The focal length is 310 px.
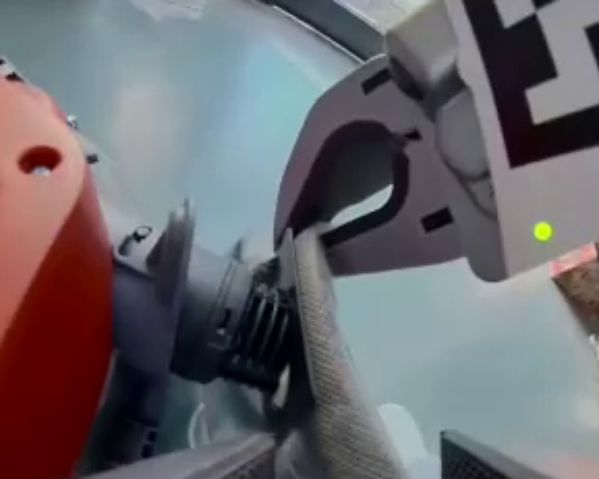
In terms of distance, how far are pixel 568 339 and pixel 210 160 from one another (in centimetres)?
161.9

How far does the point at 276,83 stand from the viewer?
0.936 m

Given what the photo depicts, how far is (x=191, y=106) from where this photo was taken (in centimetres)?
73.5

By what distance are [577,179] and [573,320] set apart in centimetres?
178.6

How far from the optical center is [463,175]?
108 mm

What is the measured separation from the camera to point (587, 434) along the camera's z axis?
807 millimetres

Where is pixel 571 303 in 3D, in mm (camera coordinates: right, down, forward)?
(1448, 306, 1265)

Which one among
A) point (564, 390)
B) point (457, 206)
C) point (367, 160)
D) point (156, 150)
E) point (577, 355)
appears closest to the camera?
point (457, 206)

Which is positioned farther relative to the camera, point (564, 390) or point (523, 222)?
point (564, 390)

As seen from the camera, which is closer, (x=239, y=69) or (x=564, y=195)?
(x=564, y=195)

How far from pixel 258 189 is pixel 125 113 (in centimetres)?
33.6

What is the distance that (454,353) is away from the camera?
28.18 inches

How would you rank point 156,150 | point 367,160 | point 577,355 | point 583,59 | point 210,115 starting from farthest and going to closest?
point 577,355, point 210,115, point 156,150, point 367,160, point 583,59

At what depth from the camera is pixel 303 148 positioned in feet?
0.520

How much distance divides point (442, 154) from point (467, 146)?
0.011m

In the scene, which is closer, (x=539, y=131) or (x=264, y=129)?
(x=539, y=131)

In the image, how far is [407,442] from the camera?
1.703 feet

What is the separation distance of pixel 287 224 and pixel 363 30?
4.649 feet

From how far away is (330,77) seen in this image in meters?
1.110

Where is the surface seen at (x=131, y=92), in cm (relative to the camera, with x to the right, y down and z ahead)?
(-38.8, -34.0, 68.2)

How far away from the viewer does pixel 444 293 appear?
2.682ft

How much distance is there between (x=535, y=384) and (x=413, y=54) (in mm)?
1182

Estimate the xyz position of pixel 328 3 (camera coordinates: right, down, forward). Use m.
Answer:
(0.082, -0.999, 1.192)
